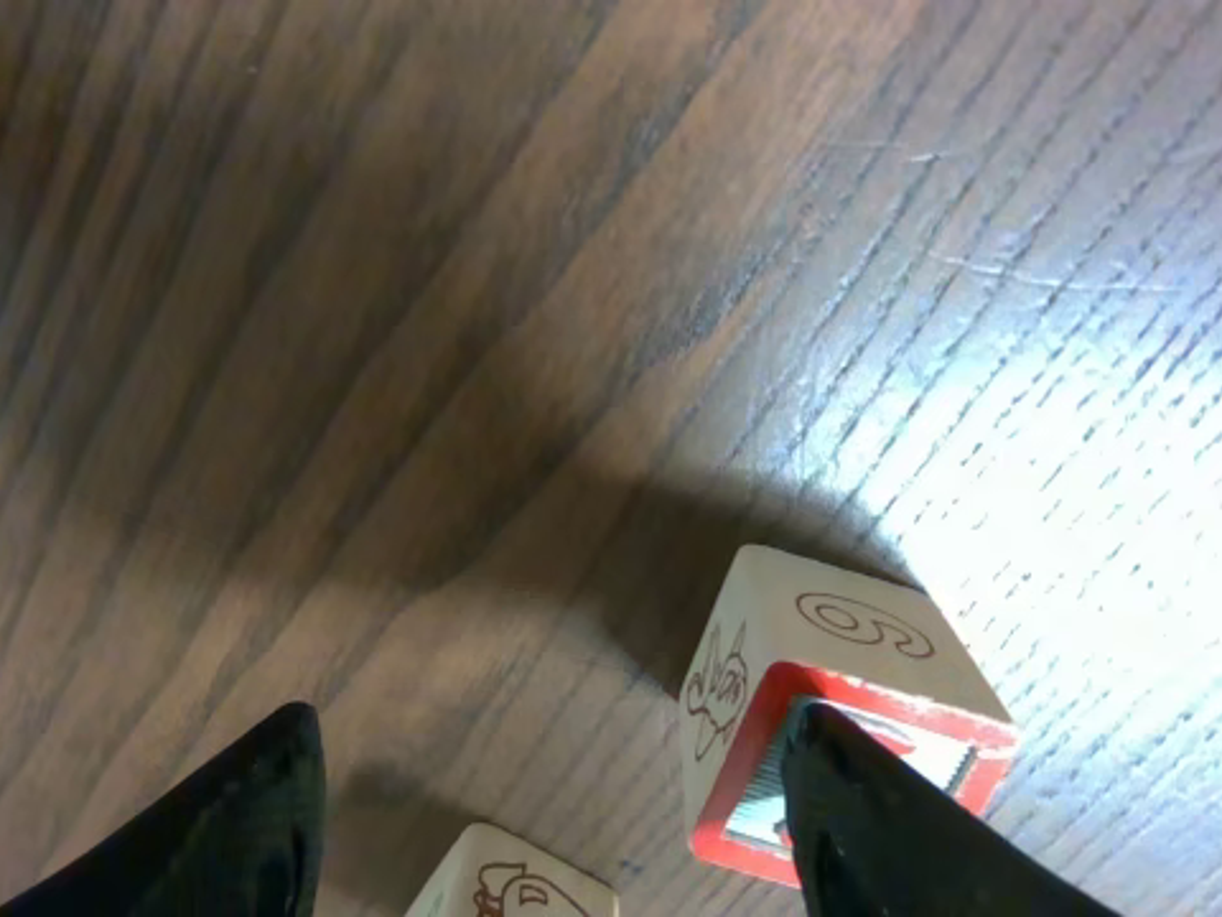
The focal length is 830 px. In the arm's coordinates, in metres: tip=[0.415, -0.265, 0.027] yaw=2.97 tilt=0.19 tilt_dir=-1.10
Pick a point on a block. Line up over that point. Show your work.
Block: at (833, 638)
Where the gripper would land: (566, 615)
Error right in the image ~ 0.035 m
Error up in the image ~ 0.010 m, ignoring height (the point only appears below the landing spot because of the viewpoint)
Image right, in the arm's axes = (cos(yaw), sin(yaw)) = (cos(2.97), sin(2.97)) = (-0.985, 0.171)
Image up, in the arm's axes = (-sin(yaw), cos(yaw)) = (-0.171, -0.985)
Move = error right * image right + error up * image up = 0.035 * (-0.985, 0.171) + 0.010 * (-0.171, -0.985) = (-0.036, -0.004) m
New position = tip + move = (0.415, -0.265) + (-0.036, -0.004) = (0.379, -0.269) m
Distance to move = sqrt((-0.036)**2 + (-0.004)**2) = 0.036 m
Lined up before moving (within 0.02 m)? 0.036 >= 0.02, so no
